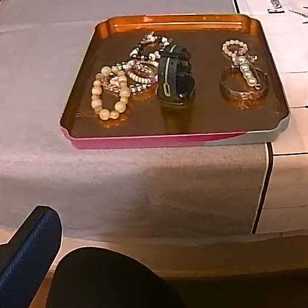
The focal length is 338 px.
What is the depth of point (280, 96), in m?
0.376
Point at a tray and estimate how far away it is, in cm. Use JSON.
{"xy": [255, 130], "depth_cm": 33.4}
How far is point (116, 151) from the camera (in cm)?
34.1
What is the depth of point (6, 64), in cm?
46.8
